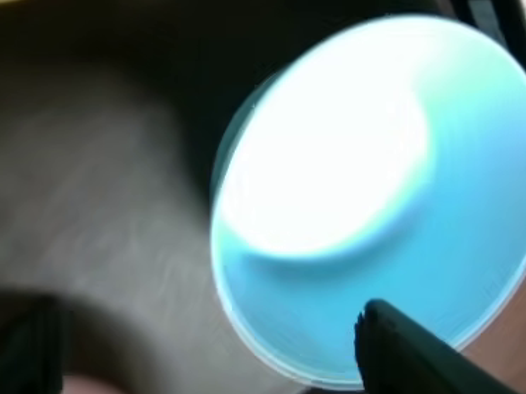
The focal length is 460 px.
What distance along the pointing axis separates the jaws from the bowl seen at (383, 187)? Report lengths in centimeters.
Estimated 9.7 centimetres.
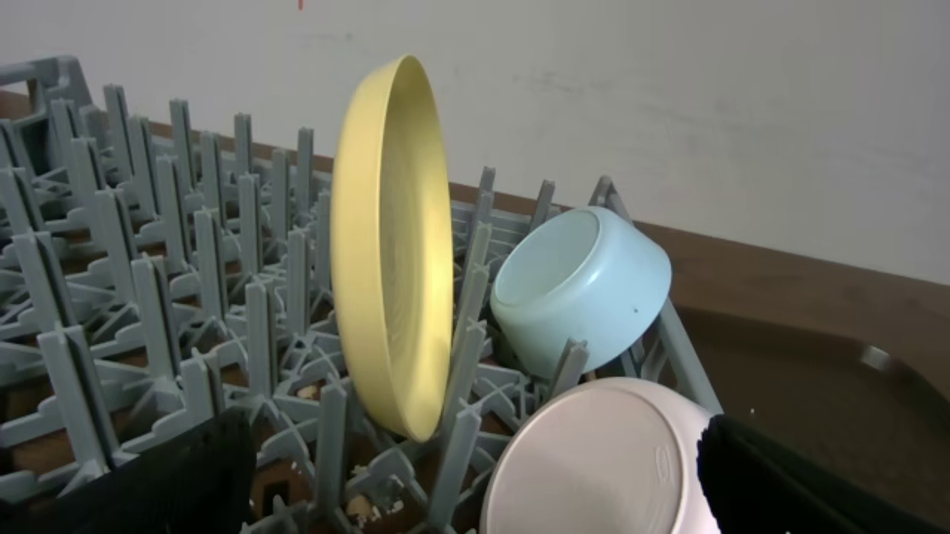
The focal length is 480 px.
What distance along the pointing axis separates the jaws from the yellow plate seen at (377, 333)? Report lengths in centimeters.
Estimated 6.5 centimetres.
